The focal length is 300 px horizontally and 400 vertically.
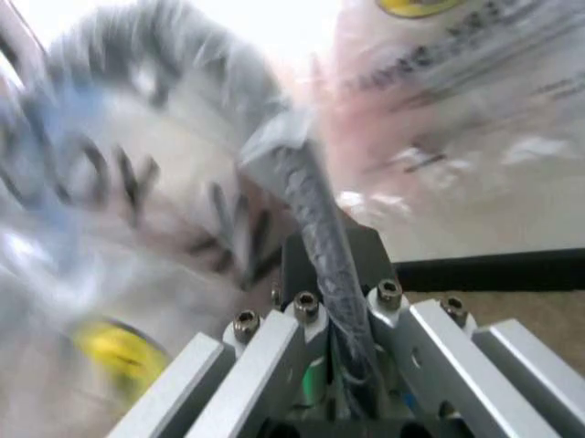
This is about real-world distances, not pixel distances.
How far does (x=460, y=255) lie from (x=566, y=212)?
12.7 centimetres

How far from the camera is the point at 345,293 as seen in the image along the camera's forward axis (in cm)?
9.3

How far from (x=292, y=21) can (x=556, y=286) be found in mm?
422

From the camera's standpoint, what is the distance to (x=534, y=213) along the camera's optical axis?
13.91 inches

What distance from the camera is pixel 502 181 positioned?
0.27 m

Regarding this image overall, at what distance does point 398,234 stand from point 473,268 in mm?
111

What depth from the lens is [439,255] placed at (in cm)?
45.2

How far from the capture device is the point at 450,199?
0.964 ft

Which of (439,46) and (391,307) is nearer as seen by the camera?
(391,307)

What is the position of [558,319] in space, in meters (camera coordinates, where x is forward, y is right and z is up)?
(0.371, 0.340, -0.093)

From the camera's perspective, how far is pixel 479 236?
0.41 meters

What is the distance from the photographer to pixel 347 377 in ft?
0.30

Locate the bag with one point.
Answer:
[306, 205]

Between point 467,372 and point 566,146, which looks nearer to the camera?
point 467,372

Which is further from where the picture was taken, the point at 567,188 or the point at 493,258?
the point at 493,258

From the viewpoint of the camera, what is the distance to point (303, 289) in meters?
0.10

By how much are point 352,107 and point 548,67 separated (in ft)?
0.53

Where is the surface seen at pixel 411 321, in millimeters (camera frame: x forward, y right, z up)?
(80, 33, -20)
